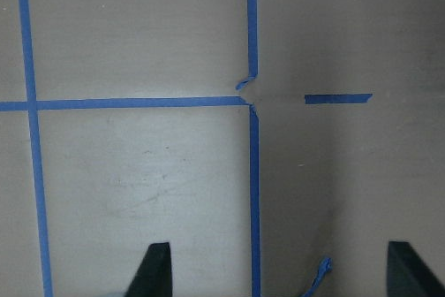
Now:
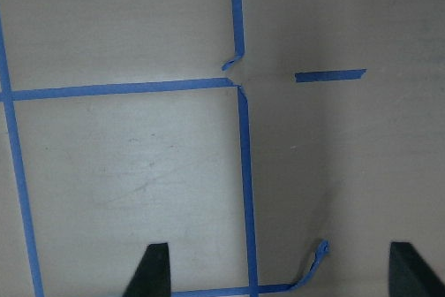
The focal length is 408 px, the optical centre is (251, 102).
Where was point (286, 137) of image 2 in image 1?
[294, 155]
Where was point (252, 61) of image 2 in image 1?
[264, 82]
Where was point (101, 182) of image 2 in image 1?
[115, 191]
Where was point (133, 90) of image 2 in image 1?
[151, 105]
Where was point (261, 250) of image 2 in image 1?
[265, 264]
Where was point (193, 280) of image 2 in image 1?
[198, 291]
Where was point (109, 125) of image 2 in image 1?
[127, 137]
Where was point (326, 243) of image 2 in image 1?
[328, 260]
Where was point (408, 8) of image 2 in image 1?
[413, 38]
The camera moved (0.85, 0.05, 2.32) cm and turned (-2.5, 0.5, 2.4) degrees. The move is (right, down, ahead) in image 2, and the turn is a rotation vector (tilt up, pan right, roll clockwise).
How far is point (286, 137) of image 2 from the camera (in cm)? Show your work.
Match in image 1: (294, 155)
Lens distortion: small
Corrected for the turn = (294, 155) rotated by (2.5, -0.5, -2.4) degrees = (292, 135)
Disparity in x = 292 − 286 = 6 px, too small to triangulate
Estimated depth ≈ 43.9 cm
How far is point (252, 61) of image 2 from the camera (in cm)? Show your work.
Match in image 1: (264, 82)
Lens distortion: small
Corrected for the turn = (264, 82) rotated by (2.5, -0.5, -2.4) degrees = (259, 64)
Disparity in x = 259 − 252 = 7 px, too small to triangulate
Estimated depth ≈ 42.3 cm
